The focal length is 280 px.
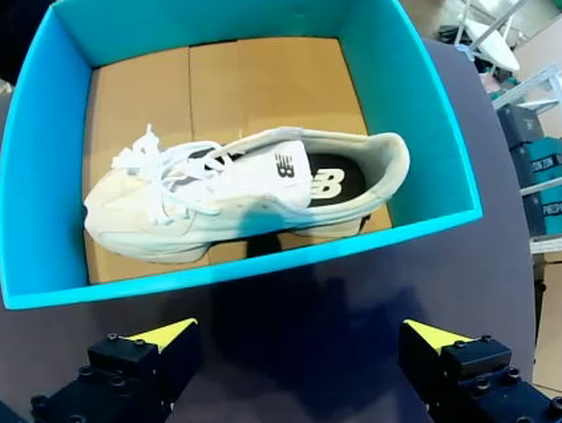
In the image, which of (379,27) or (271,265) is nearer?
(271,265)

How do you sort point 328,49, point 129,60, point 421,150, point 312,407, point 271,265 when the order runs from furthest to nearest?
point 328,49 → point 129,60 → point 312,407 → point 421,150 → point 271,265

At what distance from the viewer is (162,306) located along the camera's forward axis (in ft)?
0.867

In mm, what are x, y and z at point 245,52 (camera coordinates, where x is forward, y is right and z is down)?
(323, -50, -208)

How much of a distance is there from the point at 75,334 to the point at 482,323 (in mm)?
553

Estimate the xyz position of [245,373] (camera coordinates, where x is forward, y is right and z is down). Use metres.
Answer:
(0.263, -0.041, 0.172)

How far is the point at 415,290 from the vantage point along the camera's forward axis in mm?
307

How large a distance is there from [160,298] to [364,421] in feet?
0.943

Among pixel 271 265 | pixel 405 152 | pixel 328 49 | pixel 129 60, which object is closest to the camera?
pixel 271 265

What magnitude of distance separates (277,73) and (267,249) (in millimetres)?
216

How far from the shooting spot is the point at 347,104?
1.093 ft

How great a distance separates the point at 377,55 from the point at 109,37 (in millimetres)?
324

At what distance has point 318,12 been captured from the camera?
0.964 feet

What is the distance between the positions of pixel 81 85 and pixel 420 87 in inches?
15.26

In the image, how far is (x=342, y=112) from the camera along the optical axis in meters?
0.330

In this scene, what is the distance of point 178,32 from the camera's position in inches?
11.14

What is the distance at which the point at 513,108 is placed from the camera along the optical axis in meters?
0.985

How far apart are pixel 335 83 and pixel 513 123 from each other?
1.277m

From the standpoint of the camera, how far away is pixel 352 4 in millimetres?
280

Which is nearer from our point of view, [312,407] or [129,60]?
[312,407]

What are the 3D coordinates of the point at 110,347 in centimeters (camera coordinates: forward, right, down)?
(6.7, -5.3, 4.1)

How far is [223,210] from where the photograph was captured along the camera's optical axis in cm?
18.8

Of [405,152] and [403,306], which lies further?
[403,306]
